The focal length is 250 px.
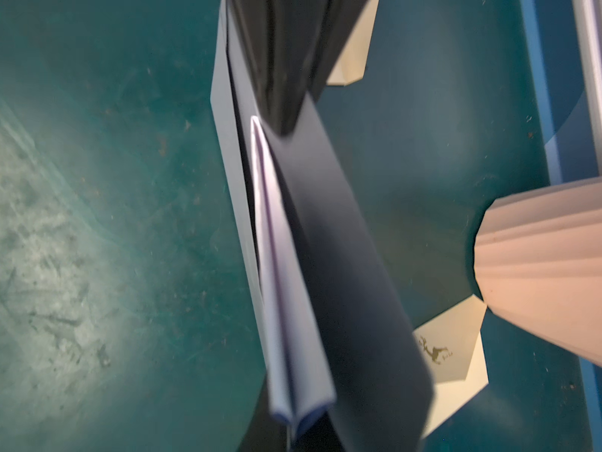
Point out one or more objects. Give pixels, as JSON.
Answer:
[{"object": "cream envelope", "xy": [450, 351]}, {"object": "paper", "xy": [282, 297]}]

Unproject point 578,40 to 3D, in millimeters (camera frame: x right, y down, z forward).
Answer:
(364, -228, 353)

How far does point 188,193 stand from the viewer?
187 millimetres

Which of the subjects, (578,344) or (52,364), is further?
(578,344)

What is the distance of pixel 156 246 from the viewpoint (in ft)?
0.587

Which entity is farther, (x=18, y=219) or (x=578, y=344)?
(x=578, y=344)

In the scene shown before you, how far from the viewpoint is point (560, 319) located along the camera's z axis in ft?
0.884

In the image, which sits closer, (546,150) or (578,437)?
(546,150)

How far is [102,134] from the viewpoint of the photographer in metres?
0.159

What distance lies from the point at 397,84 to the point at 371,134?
2.55 inches

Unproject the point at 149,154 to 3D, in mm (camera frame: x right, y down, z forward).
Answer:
(-111, -49, 173)

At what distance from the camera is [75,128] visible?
0.499 ft

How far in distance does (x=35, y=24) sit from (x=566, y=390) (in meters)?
0.801

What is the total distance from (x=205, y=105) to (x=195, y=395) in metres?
0.211

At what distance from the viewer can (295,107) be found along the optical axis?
7.5 cm

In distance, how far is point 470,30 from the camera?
33.0 cm

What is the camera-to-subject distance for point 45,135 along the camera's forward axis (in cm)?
14.5

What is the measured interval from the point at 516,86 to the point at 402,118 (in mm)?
233
